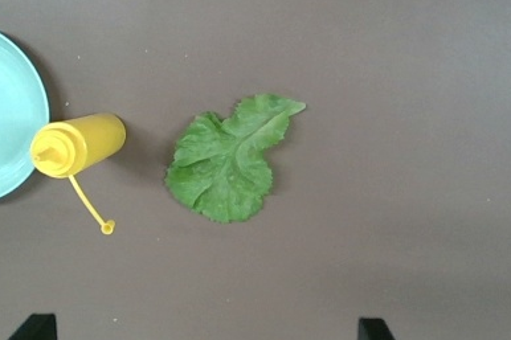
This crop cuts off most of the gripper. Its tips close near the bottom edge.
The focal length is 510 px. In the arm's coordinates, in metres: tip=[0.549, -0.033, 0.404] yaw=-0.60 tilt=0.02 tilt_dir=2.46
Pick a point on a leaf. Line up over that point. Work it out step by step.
Leaf: pixel (220, 172)
Spot straight below the gripper: (241, 156)
Gap right in the picture ≈ -0.023 m
Gap up in the picture ≈ -0.018 m
Picture right, in the arm's axes = (cos(yaw), sin(yaw)) = (cos(-0.60), sin(-0.60)) = (0.825, -0.565)
Picture up, in the arm's axes = (-sin(yaw), cos(yaw)) = (0.565, 0.825)
Move = gap right × picture right + gap up × picture up = -0.023 × (0.825, -0.565) + (-0.018) × (0.565, 0.825) = (-0.029, -0.002) m
Goal = tip + move = (0.549, -0.033) + (-0.029, -0.002) = (0.520, -0.035) m
Distance to move = √((-0.029)² + (-0.002)²) = 0.029 m
Already lined up (within 0.02 m)? 0.029 ≥ 0.02, so no
